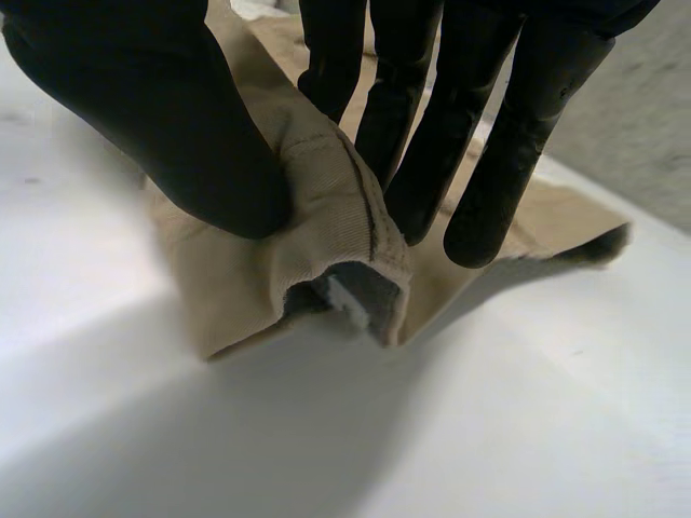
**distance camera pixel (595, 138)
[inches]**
about 24.5 in

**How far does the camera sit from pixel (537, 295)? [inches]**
about 9.4 in

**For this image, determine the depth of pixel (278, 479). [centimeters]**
about 11.2 cm

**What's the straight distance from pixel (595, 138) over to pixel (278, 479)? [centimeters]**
about 68.2 cm

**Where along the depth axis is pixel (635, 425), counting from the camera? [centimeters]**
about 17.7 cm

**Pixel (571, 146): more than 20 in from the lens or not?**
yes

